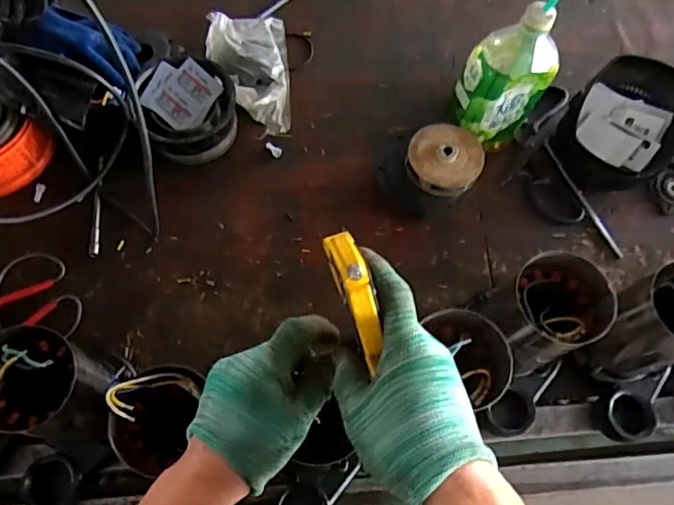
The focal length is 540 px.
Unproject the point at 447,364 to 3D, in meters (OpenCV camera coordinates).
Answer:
(0.071, 0.073, 0.352)

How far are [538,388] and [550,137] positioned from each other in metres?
0.35

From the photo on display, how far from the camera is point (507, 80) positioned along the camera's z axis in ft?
2.03

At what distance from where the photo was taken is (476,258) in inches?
27.69

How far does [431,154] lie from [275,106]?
21.9 cm

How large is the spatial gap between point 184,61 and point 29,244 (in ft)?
1.01

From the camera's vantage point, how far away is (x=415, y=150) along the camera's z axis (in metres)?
0.67

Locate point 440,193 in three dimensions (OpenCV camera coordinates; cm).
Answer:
(12.4, -7.1, 66.4)

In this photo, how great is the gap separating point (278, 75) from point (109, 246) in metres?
0.34

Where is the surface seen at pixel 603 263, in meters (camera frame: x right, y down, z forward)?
(0.342, 0.015, 0.717)

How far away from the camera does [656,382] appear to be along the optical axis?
0.63 meters

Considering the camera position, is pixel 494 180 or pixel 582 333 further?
pixel 494 180

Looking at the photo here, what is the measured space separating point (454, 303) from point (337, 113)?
314mm

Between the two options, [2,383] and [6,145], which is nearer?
[2,383]

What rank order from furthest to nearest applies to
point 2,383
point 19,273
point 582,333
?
point 19,273, point 582,333, point 2,383

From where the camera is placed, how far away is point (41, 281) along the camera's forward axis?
0.63 meters

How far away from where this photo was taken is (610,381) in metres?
0.62

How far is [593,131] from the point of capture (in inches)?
29.03

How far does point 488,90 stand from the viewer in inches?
25.20

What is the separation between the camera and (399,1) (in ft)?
2.83

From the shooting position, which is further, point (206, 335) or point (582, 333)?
point (206, 335)

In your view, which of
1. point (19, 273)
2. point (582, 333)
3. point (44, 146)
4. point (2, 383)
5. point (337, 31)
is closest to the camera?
point (2, 383)

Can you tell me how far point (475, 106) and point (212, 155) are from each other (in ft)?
1.13
